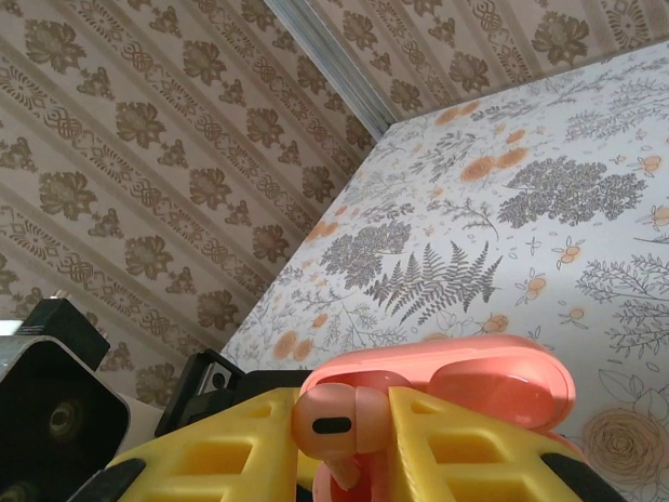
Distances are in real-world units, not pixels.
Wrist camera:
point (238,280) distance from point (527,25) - 55.4 centimeters.
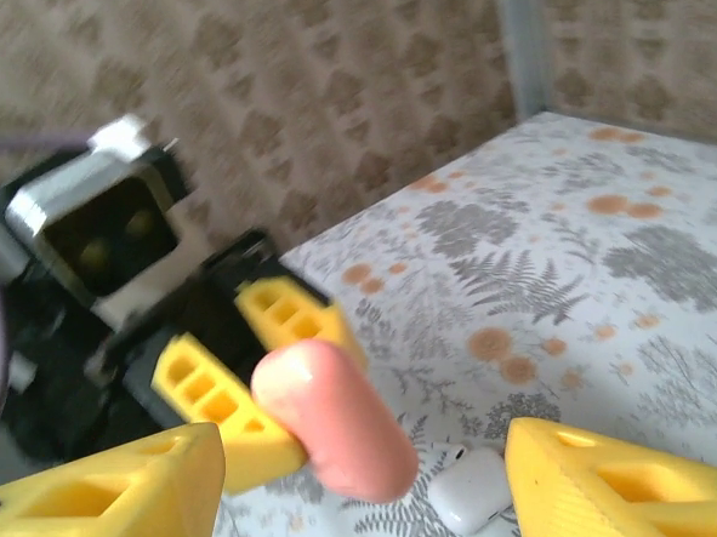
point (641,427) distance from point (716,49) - 47.6 centimeters.
